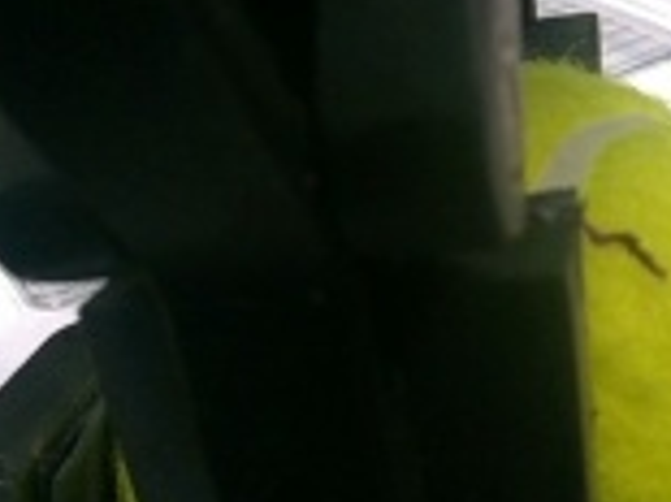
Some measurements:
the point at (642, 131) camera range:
2.8 inches
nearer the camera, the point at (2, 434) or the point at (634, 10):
the point at (2, 434)
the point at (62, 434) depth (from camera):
3.0 inches
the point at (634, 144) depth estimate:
2.7 inches
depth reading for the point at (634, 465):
2.4 inches
